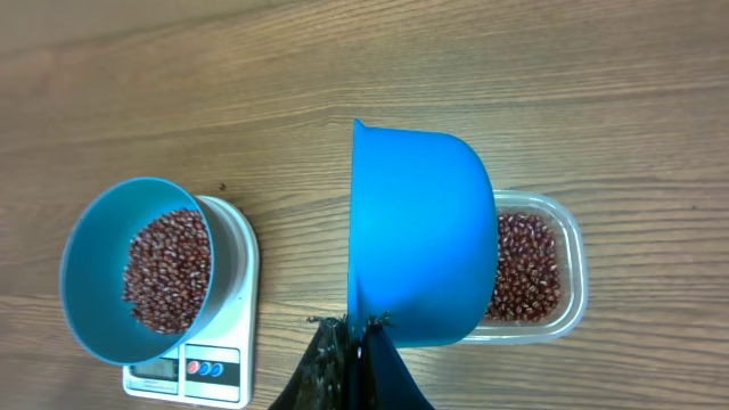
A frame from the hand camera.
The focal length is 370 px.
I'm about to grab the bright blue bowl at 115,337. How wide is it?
roughly 170 millimetres

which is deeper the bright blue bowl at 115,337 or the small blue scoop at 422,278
the bright blue bowl

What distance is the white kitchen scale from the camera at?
roughly 386 millimetres

